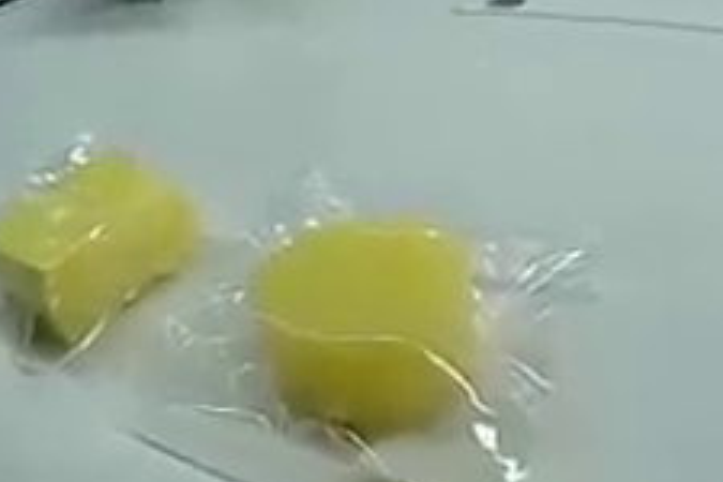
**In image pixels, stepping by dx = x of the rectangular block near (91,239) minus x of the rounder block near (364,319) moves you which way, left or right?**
left

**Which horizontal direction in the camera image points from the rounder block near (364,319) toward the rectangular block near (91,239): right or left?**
left

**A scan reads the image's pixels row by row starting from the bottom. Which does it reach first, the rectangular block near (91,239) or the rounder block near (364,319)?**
the rounder block

